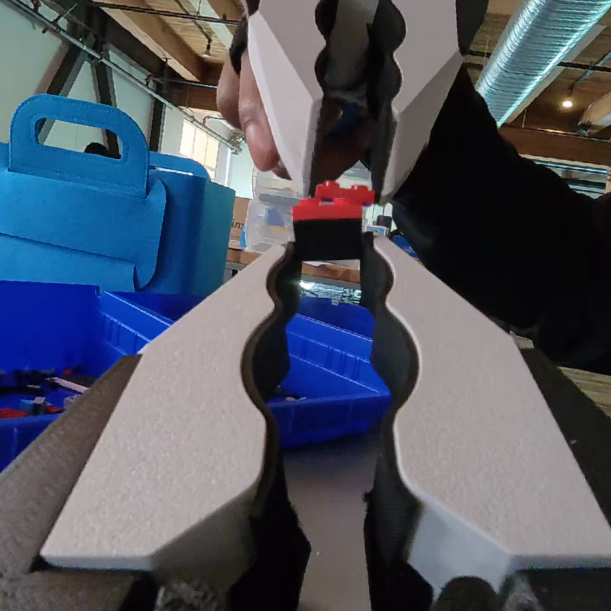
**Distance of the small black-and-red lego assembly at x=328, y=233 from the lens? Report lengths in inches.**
4.9 inches

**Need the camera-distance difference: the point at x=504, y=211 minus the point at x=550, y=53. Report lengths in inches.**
-127.2 inches

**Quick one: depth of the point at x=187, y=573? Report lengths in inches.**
2.6 inches

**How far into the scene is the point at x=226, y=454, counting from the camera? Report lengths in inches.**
3.0 inches

